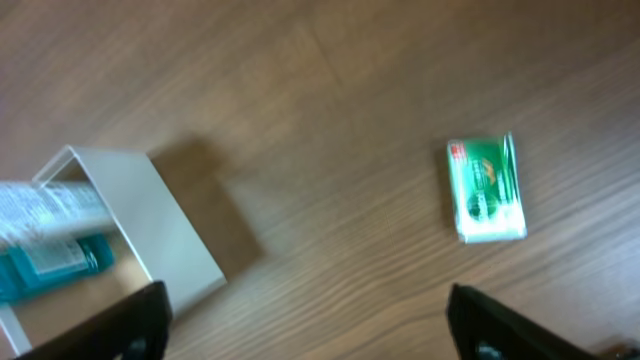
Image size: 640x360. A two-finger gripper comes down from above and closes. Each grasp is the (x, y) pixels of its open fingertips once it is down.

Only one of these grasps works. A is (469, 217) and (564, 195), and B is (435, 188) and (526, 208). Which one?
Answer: B

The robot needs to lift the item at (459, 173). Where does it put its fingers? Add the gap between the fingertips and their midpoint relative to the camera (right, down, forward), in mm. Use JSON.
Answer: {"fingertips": [[437, 192], [521, 183]], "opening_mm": 79, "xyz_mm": [161, 9, 323]}

